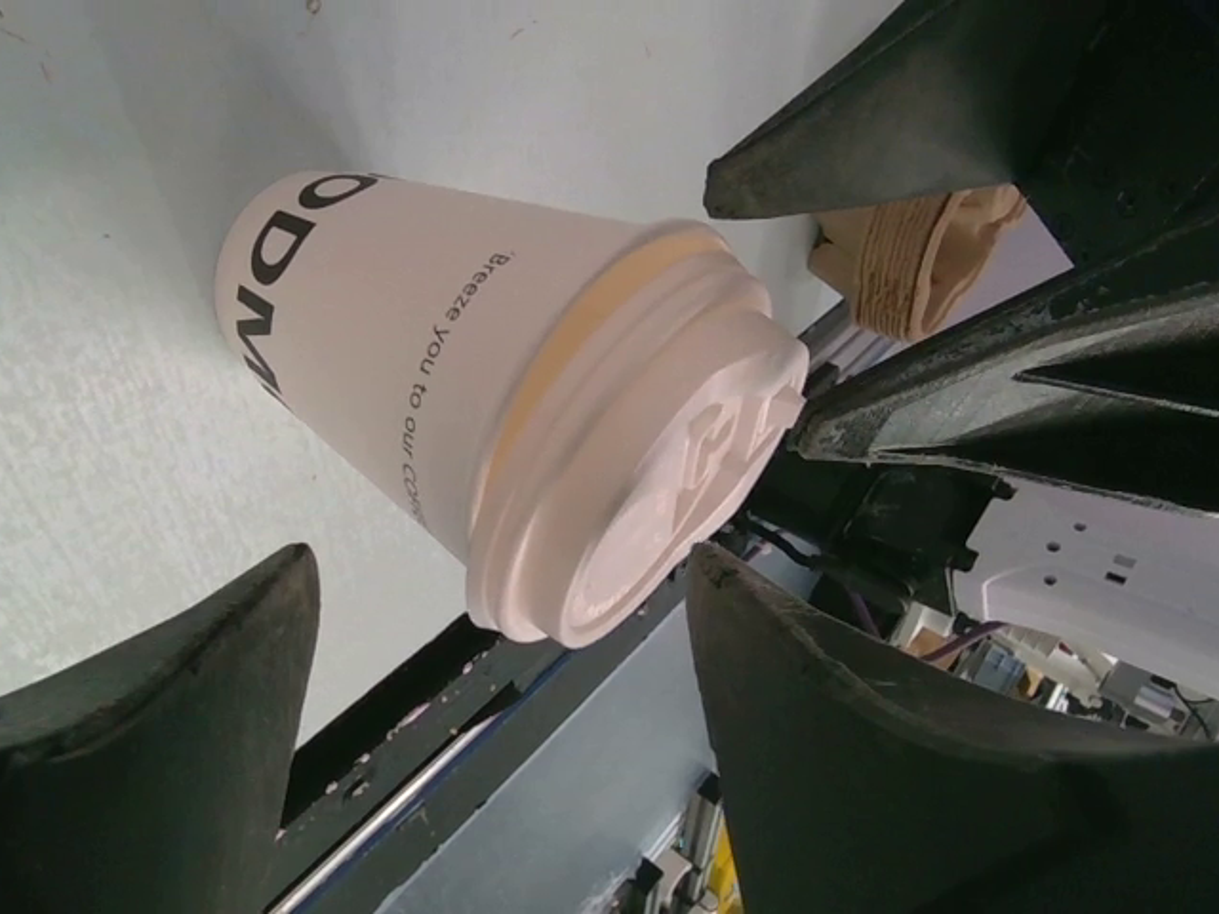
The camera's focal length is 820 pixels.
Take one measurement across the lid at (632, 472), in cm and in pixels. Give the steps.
Physical size ~ 7.7 cm
Edge pixels: (488, 623), (775, 324)
Size in the image = sqrt((775 - 488)**2 + (623 - 324)**2) = 414 px
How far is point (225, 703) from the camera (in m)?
0.096
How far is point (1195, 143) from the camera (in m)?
0.153
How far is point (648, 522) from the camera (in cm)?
15.3
